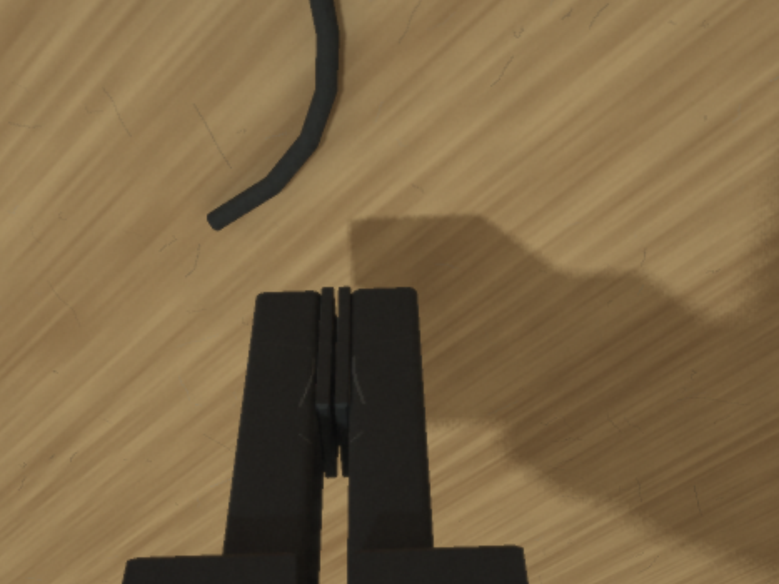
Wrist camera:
Question: Would the tool's pointing direction hit within 2 centimeters of the spot at pixel [202, 287]?
A) No
B) Yes
Answer: A) No

Question: How deep is the spot at pixel [202, 287] relative to the fingertips, in the gripper's pointing direction?
A) 3.5 centimeters
B) 6.4 centimeters
C) 2.0 centimeters
Answer: A) 3.5 centimeters

